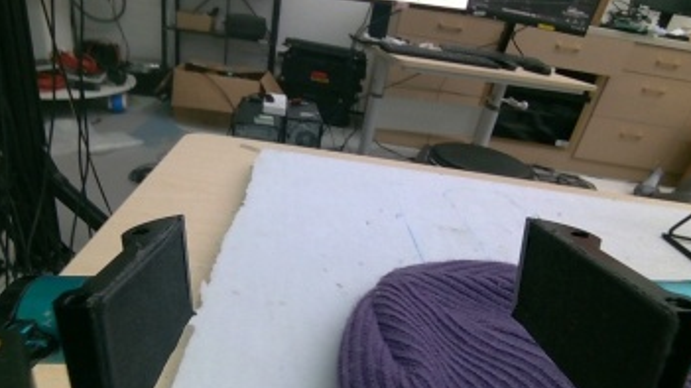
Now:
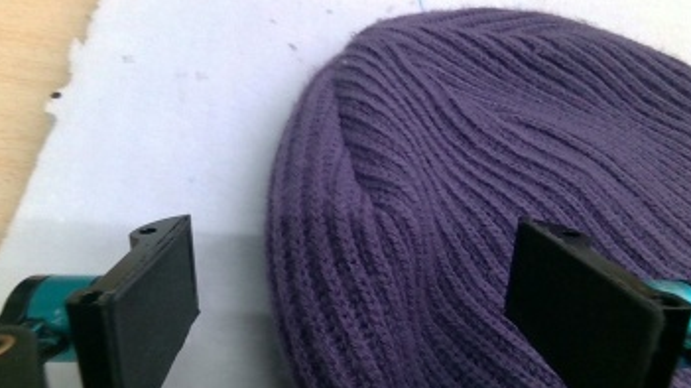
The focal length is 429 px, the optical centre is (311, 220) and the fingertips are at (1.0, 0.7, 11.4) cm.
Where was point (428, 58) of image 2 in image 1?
[429, 290]
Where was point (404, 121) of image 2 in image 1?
[419, 326]
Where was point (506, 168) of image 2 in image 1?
[490, 356]
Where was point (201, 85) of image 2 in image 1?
[283, 309]
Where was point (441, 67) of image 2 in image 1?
[439, 296]
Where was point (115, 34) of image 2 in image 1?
[227, 277]
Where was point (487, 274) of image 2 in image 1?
out of view
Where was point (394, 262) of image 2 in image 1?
out of view
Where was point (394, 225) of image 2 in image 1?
[420, 384]
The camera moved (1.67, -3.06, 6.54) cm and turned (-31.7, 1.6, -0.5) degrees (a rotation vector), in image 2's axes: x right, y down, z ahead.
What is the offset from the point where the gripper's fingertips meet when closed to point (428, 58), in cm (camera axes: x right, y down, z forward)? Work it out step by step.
Same point in image 1: (429, 290)
Lens distortion: small, but the shift is too small to rely on once the turn is undone
Estimated depth ≈ 15.8 cm
Right of the camera = (x - centre x) × depth / focal length = (428 - 311) × 15.8 / 429 = 4.3 cm
Down from the camera = (y - centre y) × depth / focal length = (58 - 220) × 15.8 / 429 = -6.0 cm
Offset = (right, down, depth) - fingertips = (4.3, -6.0, 15.8) - (1.0, 0.7, 11.4) = (3.3, -6.7, 4.4) cm
Would the fingertips close on that exact spot? no
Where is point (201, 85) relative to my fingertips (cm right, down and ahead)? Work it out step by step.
Same point in image 1: (283, 309)
Lens distortion: small
Without the rotation = (283, 309) rotated by (31.7, -1.6, 0.5) degrees = (269, 64)
Disparity in x = 269 - 201 = 68 px
Pixels from centre = 269 - 311 = -42 px
Depth = (focal length × move right - pixels from centre × move ahead) / disparity = (429 × 1.67 - (-42) × 6.54) / 68 = (716.43 - (-274.68)) / 68 = 991.11 / 68 = 14.6 cm
Right of the camera = (x - centre x) × depth / focal length = (201 - 311) × 14.6 / 429 = -3.7 cm
Down from the camera = (y - centre y) × depth / focal length = (85 - 220) × 14.6 / 429 = -4.6 cm
Offset = (right, down, depth) - fingertips = (-3.7, -4.6, 14.6) - (1.0, 0.7, 11.4) = (-4.7, -5.3, 3.2) cm
Would the fingertips close on that exact spot? no
